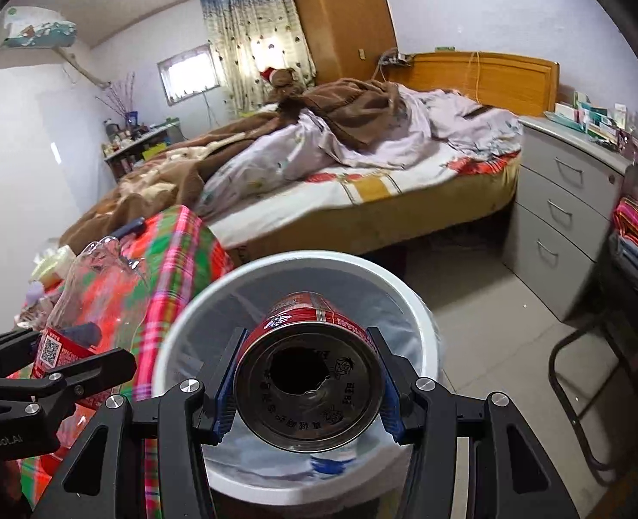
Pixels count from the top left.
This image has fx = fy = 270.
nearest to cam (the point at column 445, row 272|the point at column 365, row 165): point at column 365, row 165
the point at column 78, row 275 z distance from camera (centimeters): 38.2
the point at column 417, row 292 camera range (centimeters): 85.0
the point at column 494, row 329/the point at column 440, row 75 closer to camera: point at column 494, row 329
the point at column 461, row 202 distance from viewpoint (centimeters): 69.0
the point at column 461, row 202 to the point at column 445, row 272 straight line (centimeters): 29.9
